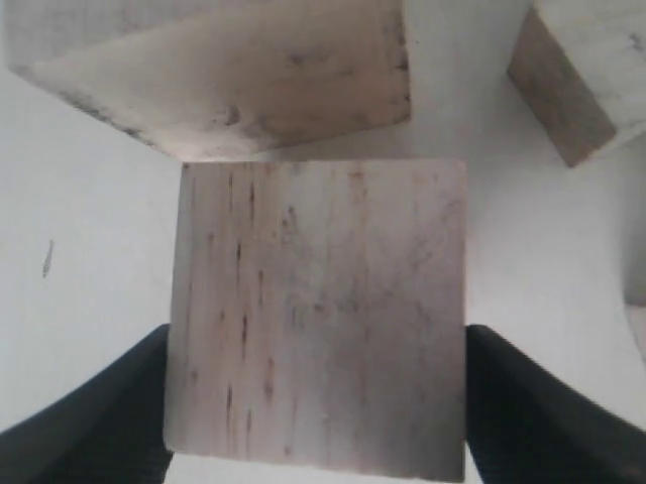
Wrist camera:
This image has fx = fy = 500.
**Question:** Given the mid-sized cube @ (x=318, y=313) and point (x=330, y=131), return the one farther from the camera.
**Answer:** Point (x=330, y=131) is further.

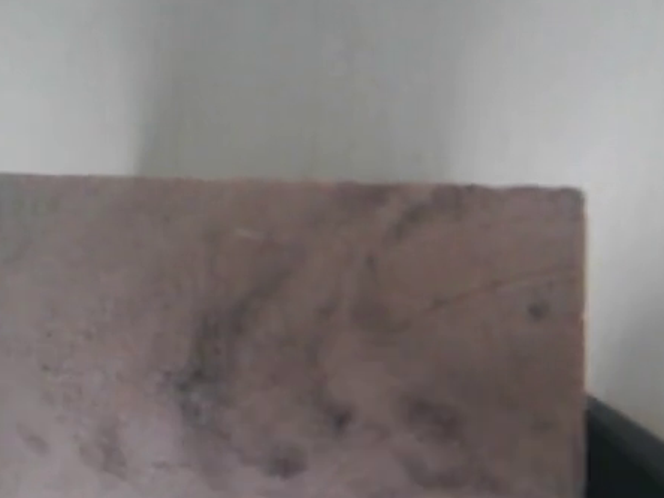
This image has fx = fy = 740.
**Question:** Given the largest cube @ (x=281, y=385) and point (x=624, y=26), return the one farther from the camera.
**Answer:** Point (x=624, y=26) is further.

